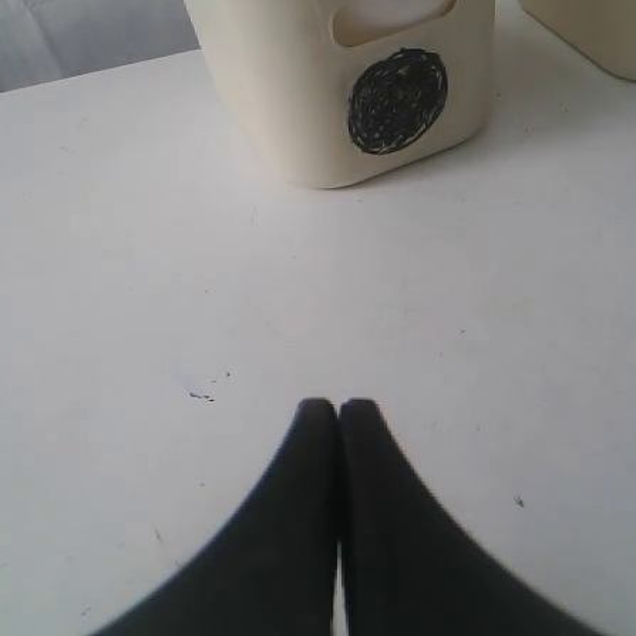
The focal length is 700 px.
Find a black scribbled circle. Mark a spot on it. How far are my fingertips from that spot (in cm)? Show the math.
Where the fingertips would meet: at (337, 449), depth ≈ 12.0 cm
Black scribbled circle: at (397, 98), depth ≈ 41.9 cm
Forward = object depth - fingertip depth = 41.9 - 12.0 = 29.9 cm
Right of the fingertips ≈ 4.0 cm
Down from the fingertips ≈ -13.0 cm
Distance = sqrt(forward^2 + right^2 + down^2) = sqrt(29.9^2 + 4.0^2 + (-13.0)^2) = 32.8 cm
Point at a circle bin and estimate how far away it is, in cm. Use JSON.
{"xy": [337, 106], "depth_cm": 40.7}
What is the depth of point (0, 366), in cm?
37.0
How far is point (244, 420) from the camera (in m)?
0.31
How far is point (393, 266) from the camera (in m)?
0.38
